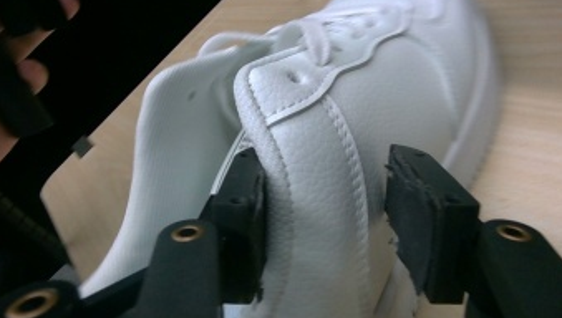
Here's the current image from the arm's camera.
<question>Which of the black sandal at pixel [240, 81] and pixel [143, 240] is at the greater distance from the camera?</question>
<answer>black sandal not visible</answer>
<question>Can you tell if pixel [473, 231] is more than 5 inches away from the camera? Reply YES or NO.</question>
<answer>NO</answer>
<question>Can you see a white leather sneaker? Reply YES or NO.</question>
<answer>YES</answer>
